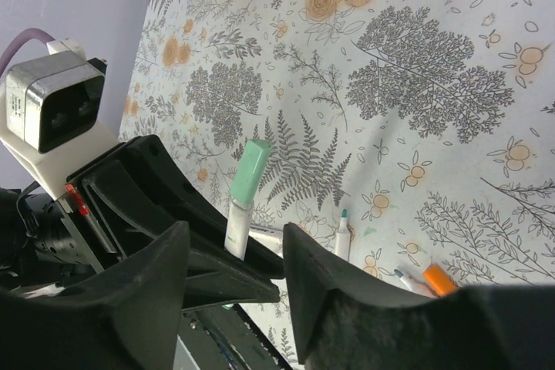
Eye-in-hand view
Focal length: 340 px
If the green cap seen at (255, 156) tows the orange cap seen at (437, 279) behind it, which way is the pair heading in the image, left or right?
Answer: left
Camera's view: is rightward or leftward the way to push the orange cap seen at (437, 279) so it ends up touching the green cap seen at (255, 156)?
Answer: leftward
